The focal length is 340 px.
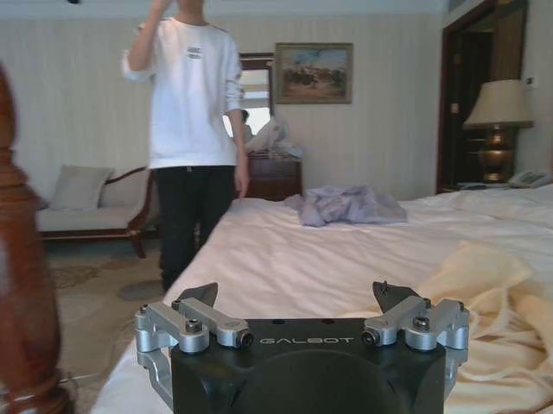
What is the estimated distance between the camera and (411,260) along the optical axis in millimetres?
790

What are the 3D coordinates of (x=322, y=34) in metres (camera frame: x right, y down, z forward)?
(0.460, -1.822, 3.479)

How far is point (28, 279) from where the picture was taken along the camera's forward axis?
49.0cm

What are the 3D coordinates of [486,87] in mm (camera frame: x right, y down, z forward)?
(1487, -890, 2411)

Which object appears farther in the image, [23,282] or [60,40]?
[60,40]

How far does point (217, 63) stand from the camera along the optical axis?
1443 millimetres

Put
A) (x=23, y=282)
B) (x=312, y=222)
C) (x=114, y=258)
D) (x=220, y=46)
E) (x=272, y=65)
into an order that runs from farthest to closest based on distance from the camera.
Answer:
(x=272, y=65)
(x=114, y=258)
(x=220, y=46)
(x=312, y=222)
(x=23, y=282)

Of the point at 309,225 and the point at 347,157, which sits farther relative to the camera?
the point at 347,157

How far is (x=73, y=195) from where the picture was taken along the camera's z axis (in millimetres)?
3319

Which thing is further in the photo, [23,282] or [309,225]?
[309,225]

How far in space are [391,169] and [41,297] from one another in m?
3.667

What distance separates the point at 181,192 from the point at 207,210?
149 mm

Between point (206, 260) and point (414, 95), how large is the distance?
353.6 cm

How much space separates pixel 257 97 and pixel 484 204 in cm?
263.3

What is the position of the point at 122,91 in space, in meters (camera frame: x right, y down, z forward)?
(-1.591, -1.229, 3.456)

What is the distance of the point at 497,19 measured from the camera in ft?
8.766

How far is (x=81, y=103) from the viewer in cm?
345.1

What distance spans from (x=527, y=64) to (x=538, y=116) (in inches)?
16.13

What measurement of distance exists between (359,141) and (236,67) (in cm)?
240.6

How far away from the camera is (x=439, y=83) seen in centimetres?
361.5

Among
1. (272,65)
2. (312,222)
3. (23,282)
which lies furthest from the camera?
(272,65)

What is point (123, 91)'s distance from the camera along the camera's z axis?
345.7 cm

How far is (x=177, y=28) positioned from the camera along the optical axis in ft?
4.544
